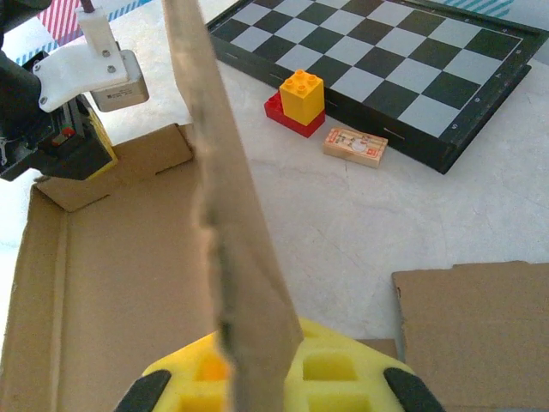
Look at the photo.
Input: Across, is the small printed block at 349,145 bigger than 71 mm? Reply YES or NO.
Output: NO
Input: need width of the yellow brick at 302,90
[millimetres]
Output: 52 mm
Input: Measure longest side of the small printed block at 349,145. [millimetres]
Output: 59 mm
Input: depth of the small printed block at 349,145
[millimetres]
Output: 342 mm
